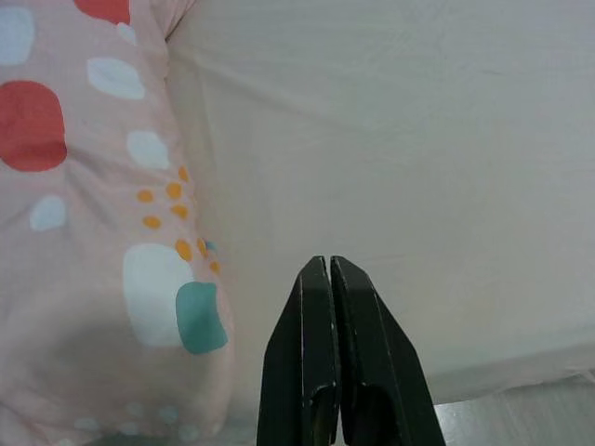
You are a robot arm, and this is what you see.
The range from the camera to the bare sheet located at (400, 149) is 0.417 meters.
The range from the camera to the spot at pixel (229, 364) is 0.273 meters.
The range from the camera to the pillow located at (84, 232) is 0.255 meters.
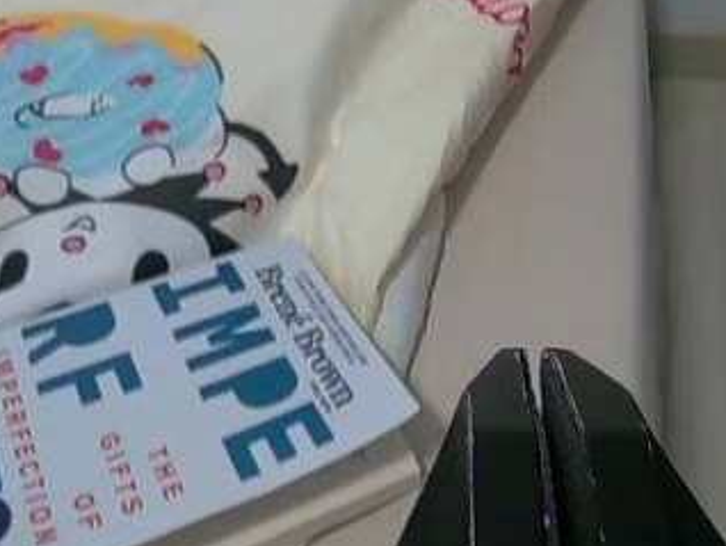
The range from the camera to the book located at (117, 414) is 0.391 meters.
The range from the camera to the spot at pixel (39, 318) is 0.438 meters.
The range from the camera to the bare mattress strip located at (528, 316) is 0.459 meters.
